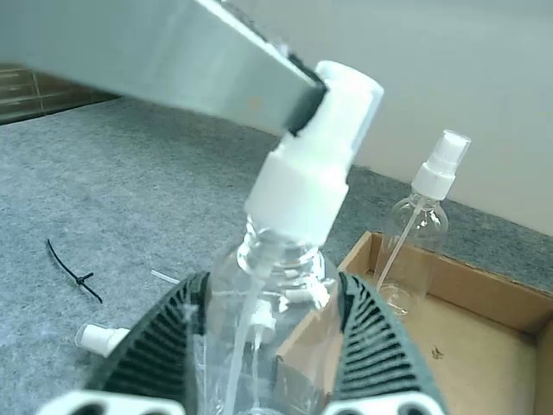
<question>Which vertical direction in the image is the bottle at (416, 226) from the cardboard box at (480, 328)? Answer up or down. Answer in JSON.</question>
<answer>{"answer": "up"}</answer>
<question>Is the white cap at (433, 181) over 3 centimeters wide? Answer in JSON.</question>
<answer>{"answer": false}</answer>
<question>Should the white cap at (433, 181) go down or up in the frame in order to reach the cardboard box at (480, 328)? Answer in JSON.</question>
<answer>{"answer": "down"}</answer>
